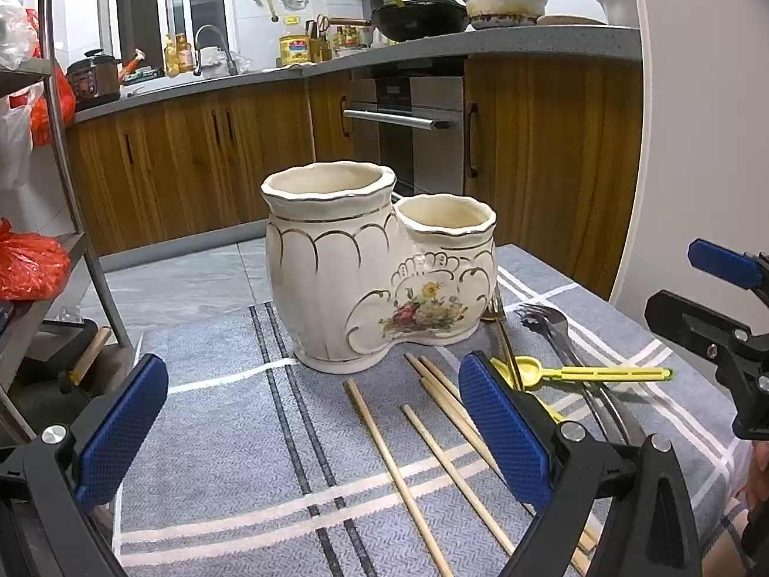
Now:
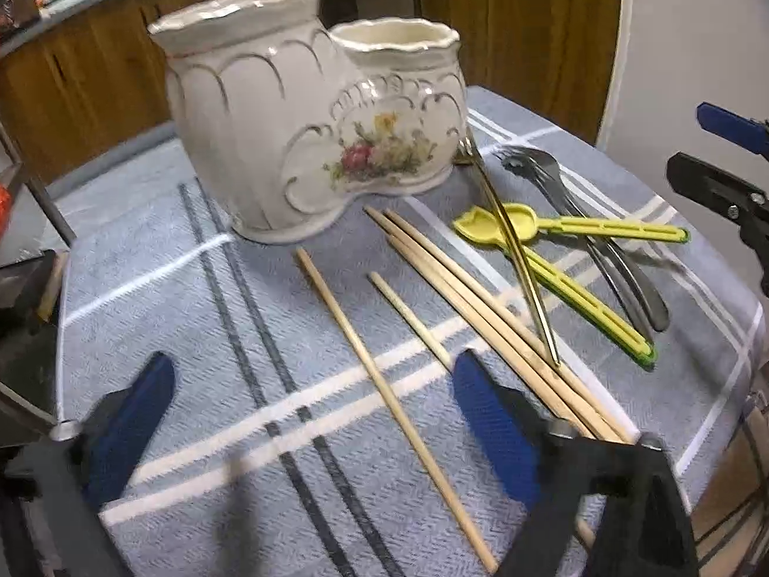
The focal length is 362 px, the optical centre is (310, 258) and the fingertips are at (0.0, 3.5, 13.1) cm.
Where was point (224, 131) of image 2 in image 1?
[311, 285]
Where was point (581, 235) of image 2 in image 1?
[577, 381]
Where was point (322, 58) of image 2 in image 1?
[390, 236]
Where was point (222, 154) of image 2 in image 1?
[305, 301]
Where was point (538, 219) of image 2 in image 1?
[543, 369]
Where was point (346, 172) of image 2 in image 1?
[395, 325]
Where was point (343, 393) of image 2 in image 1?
[372, 490]
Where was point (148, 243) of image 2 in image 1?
[221, 352]
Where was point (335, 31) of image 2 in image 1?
[399, 203]
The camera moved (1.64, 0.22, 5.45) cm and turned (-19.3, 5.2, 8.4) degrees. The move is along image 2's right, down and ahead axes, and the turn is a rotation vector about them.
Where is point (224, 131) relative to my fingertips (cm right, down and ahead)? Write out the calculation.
In image 1: (311, 285)
Lens distortion: too large to triangulate
Depth by eye ≈ 14.7 cm
Right of the camera ≈ -3.7 cm
Down from the camera ≈ -5.5 cm
Offset = (right, down, depth) − fingertips = (-3.7, -5.5, 14.7) − (0.0, 3.5, 13.1) = (-3.7, -9.0, 1.6) cm
Between the fingers? no
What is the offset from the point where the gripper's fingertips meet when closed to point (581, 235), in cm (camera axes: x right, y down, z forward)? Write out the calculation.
In image 1: (577, 381)
Lens distortion: too large to triangulate
Depth by eye ≈ 16.4 cm
Right of the camera ≈ 15.4 cm
Down from the camera ≈ -1.3 cm
Offset = (right, down, depth) − fingertips = (15.4, -1.3, 16.4) − (0.0, 3.5, 13.1) = (15.4, -4.8, 3.3) cm
Between the fingers? no
